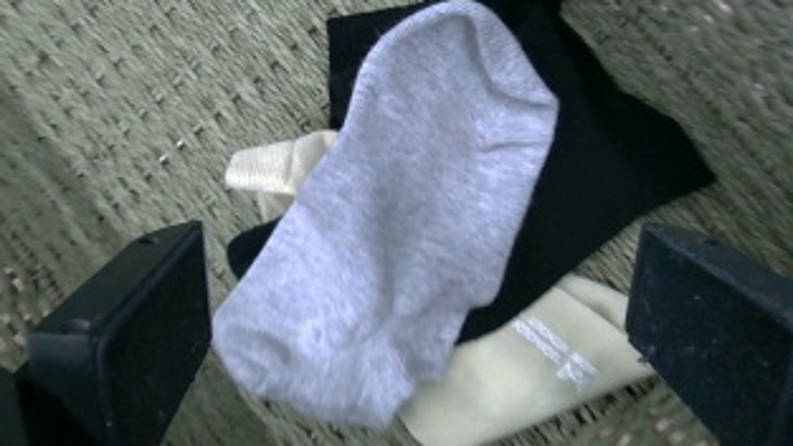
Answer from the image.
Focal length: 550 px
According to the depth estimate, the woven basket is 23.2 centimetres from the camera.
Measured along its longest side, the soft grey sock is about 12.7 centimetres.
